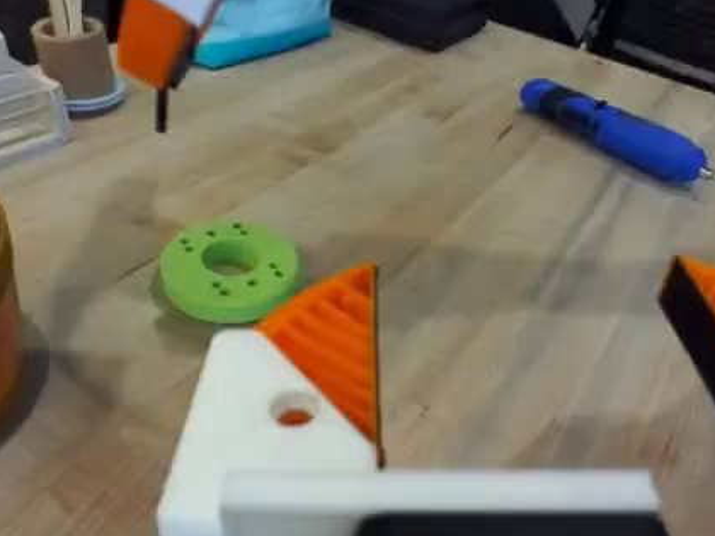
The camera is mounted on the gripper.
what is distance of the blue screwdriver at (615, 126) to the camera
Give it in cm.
Depth: 61.5 cm.
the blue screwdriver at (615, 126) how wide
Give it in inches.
My estimate is 1.7 in.
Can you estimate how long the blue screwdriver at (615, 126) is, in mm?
It comes to about 212 mm.
